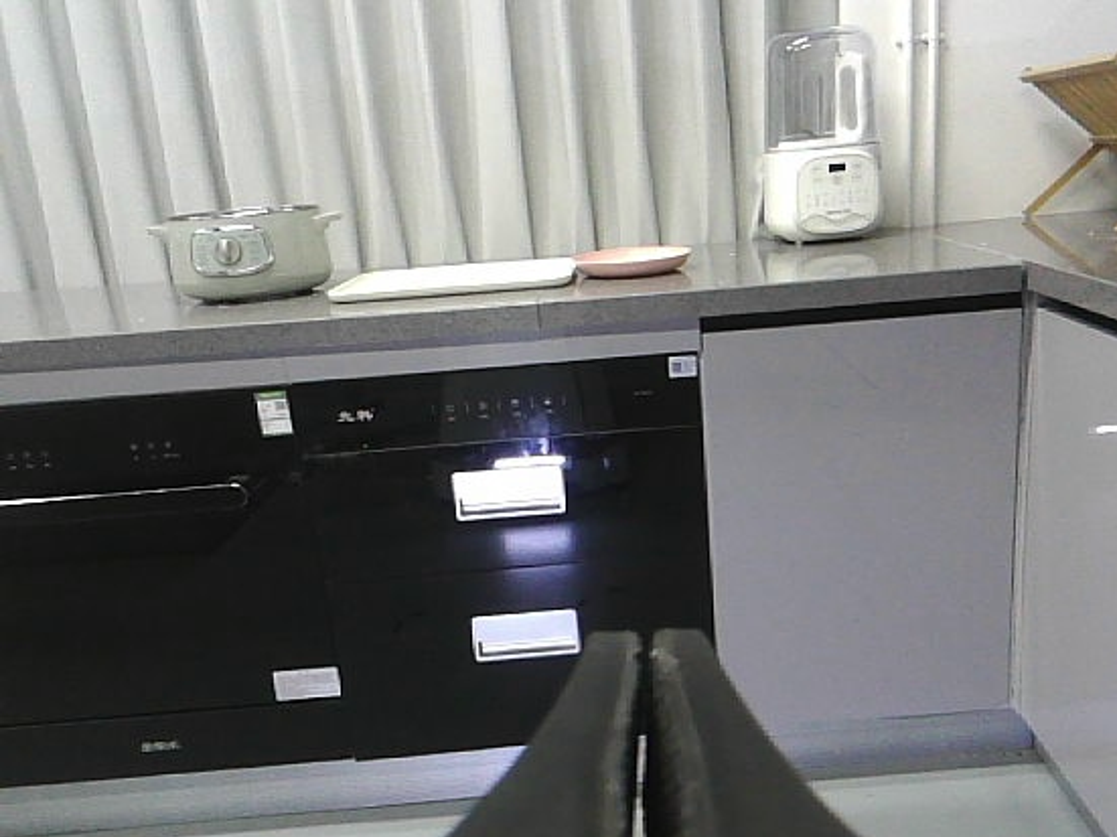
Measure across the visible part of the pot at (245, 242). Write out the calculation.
Actual size ≈ 13.5 cm
Edge pixels: (242, 209), (252, 298)
Size in pixels = √((252 - 242)² + (298 - 209)²) = 90 px
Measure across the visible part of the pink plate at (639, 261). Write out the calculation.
Actual size ≈ 17.8 cm
Edge pixels: (576, 261), (684, 261)
Size in pixels = 684 - 576 = 108 px
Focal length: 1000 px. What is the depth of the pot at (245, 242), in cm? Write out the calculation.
Depth = focal length · actual size / size in pixels = 1000 · 13.5 / 90 = 150.0 cm
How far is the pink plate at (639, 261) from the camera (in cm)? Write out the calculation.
Depth = focal length · actual size / size in pixels = 1000 · 17.8 / 108 = 164.8 cm
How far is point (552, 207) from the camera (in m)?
2.00
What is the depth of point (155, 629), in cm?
154.1
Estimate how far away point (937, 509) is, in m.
1.52
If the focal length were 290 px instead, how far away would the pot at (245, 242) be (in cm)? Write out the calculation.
Depth = focal length · actual size / size in pixels = 290 · 13.5 / 90 = 43.5 cm
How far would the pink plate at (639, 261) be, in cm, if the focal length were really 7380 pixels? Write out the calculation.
Depth = focal length · actual size / size in pixels = 7380 · 17.8 / 108 = 1216.3 cm
